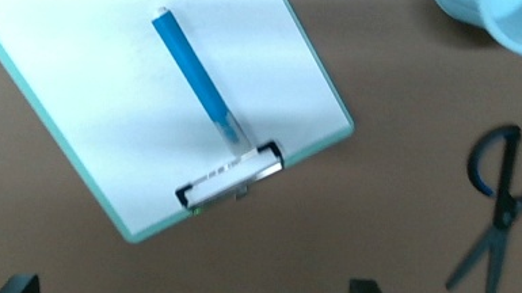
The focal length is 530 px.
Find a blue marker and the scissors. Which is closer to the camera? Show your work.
Blue marker: at (166, 23), depth ≈ 39.5 cm
Scissors: at (511, 206), depth ≈ 43.9 cm
Depths: 39.5 < 43.9
Closer: blue marker
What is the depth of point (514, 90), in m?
0.414
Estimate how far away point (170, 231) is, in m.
0.461
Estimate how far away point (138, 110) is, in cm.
42.8
